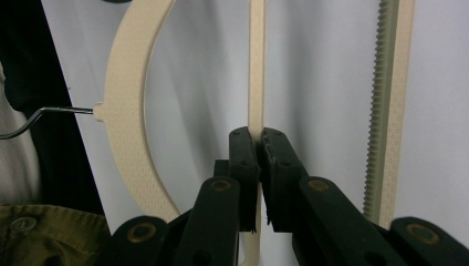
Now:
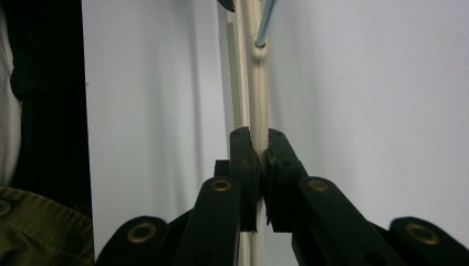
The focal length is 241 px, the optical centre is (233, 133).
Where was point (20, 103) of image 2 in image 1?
[24, 115]
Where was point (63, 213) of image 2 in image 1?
[87, 219]
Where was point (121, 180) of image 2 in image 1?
[125, 187]
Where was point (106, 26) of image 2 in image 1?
[68, 12]
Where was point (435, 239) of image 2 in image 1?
on the gripper
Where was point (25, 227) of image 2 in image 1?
[57, 236]
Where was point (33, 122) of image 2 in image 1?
[42, 131]
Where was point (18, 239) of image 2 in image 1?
[53, 247]
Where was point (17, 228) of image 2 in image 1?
[50, 237]
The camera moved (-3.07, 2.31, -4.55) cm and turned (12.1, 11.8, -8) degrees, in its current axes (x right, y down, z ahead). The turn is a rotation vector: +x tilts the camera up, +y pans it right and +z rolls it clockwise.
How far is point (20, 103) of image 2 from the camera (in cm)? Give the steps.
Same point in image 1: (24, 115)
Lens distortion: small
With the camera's turn undone = (24, 115) rotated by (-12.1, -11.8, 8) degrees = (-79, 128)
Shift in x = -79 − 20 = -99 px
Pixels from centre = -79 − 233 = -312 px
Depth = (focal length × move right − pixels from centre × move ahead) / shift = (241 × (-3.07) − (-312) × (-4.55)) / (-99) = (-739.87 − 1419.6) / (-99) = -2159.47 / (-99) = 21.8 cm
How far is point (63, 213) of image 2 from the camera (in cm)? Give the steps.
Same point in image 1: (87, 219)
Lens distortion: small
With the camera's turn undone = (87, 219) rotated by (-12.1, -11.8, 8) degrees = (-34, 273)
Shift in x = -34 − 63 = -97 px
Pixels from centre = -34 − 233 = -267 px
Depth = (focal length × move right − pixels from centre × move ahead) / shift = (241 × (-3.07) − (-267) × (-4.55)) / (-97) = (-739.87 − 1214.85) / (-97) = -1954.72 / (-97) = 20.2 cm
